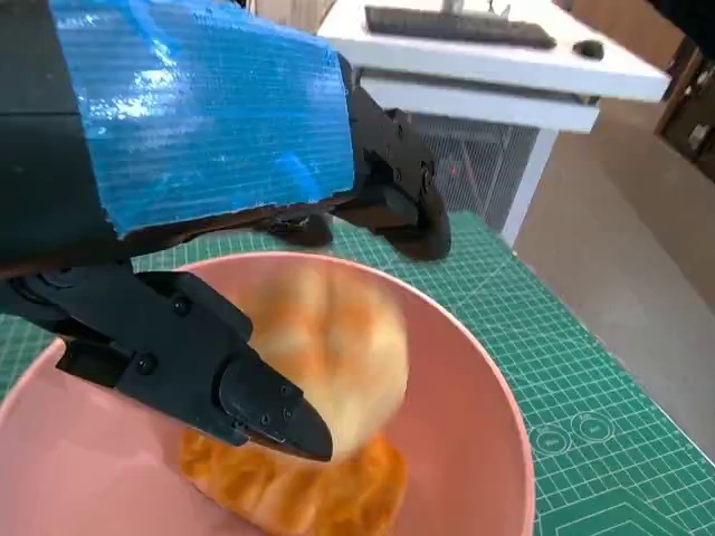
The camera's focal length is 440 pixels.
From where this photo was taken, how far away is the bowl near (497, 385) (inches)?
Answer:
7.6
distance camera the surface at (171, 462)
Report lengths in inches.
Answer:
8.4
If you stretched a string from the surface at (24, 396) straight to the surface at (349, 50), how long would it be (inches)?
Answer:
36.3
Distance from camera to the surface at (582, 466) minus distance to the surface at (278, 466): what is it (inches)?
Answer:
3.0
What's the depth to the surface at (349, 50) (inches)?
Answer:
36.3
Which is further off, the surface at (558, 515) or the surface at (517, 318)?
Answer:
surface at (517, 318)
What is the distance between the camera and the surface at (24, 396) (inches)?
Answer:
6.3
